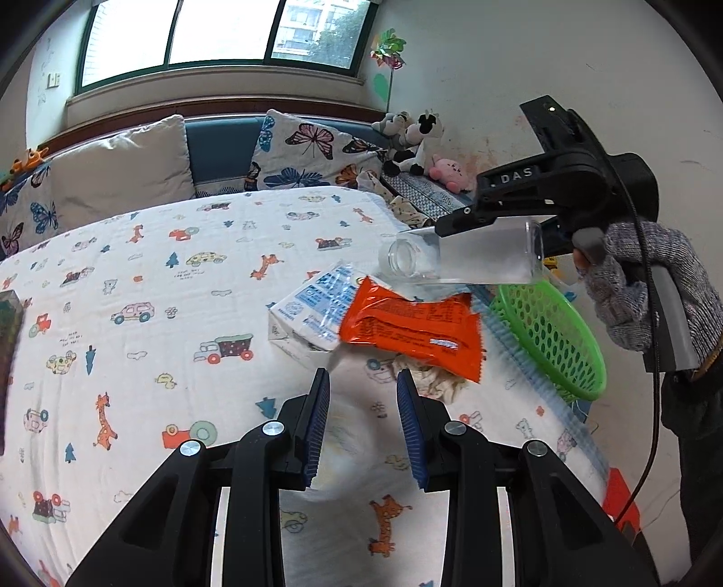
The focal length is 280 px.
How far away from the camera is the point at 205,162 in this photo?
0.879 m

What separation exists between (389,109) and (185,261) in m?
1.636

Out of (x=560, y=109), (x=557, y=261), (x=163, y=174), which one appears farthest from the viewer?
(x=557, y=261)

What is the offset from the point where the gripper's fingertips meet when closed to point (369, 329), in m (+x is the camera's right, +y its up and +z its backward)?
(0.007, 0.018, -0.073)

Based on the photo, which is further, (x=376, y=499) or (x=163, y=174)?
(x=163, y=174)

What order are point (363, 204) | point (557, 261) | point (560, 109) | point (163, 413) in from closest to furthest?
point (560, 109)
point (163, 413)
point (363, 204)
point (557, 261)

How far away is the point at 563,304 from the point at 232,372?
0.573 meters

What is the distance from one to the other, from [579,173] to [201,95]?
1.877 metres

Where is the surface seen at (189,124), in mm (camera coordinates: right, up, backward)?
(-682, 728, -769)

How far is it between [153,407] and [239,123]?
1.134 meters

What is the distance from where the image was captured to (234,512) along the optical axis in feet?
0.138

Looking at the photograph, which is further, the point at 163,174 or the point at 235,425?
the point at 163,174

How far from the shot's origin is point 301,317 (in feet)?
0.715

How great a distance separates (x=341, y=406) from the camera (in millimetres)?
216

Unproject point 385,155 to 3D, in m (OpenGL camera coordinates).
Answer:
(0.123, 0.750, -1.223)

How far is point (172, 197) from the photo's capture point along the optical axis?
0.770 meters

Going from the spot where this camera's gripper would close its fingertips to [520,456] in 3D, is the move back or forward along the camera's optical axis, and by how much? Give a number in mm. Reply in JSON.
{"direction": "back", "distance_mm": 67}

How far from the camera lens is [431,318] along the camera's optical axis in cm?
21.1

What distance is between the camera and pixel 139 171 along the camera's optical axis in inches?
25.77

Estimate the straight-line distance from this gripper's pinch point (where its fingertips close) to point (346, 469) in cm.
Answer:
9.7

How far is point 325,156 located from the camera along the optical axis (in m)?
1.034

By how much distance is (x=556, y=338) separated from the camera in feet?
1.543

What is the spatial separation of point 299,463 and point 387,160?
4.565 ft

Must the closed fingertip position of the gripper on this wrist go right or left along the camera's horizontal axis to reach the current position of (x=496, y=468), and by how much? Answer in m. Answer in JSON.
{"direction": "right", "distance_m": 0.038}

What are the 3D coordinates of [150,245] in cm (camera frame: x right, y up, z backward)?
(-28.7, 8.4, -29.3)

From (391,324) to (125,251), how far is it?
36.2 cm

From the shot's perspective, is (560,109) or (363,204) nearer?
(560,109)
